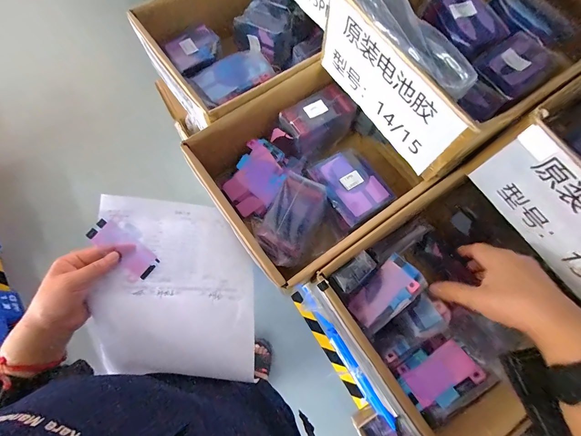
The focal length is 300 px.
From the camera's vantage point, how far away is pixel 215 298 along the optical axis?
0.411 metres

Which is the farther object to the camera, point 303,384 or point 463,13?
point 303,384

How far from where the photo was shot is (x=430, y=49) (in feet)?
0.891

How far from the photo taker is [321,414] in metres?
1.273

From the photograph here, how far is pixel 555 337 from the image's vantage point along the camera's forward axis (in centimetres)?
26.0

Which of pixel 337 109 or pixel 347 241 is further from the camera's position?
pixel 337 109

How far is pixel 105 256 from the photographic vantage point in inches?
14.92

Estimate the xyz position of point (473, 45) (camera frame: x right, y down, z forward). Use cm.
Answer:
(21.6, -20.3, 35.6)

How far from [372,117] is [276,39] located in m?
0.238

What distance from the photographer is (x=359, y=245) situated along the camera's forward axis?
0.340m

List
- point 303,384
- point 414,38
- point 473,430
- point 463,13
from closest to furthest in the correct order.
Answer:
1. point 414,38
2. point 473,430
3. point 463,13
4. point 303,384

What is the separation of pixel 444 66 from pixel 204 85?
339mm

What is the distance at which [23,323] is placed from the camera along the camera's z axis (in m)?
0.334

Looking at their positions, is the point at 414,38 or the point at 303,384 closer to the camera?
the point at 414,38

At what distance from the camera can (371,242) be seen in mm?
346

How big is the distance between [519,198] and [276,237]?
263 mm

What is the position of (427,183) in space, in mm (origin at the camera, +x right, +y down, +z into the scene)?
(165, -42, 364)

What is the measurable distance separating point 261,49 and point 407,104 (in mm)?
301

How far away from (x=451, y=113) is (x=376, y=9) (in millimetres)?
118

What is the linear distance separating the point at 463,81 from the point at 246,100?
246 millimetres

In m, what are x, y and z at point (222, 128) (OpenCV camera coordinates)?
(-0.089, -0.117, 0.394)

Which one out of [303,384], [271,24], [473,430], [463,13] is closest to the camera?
[473,430]

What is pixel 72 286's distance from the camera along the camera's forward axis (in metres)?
0.353
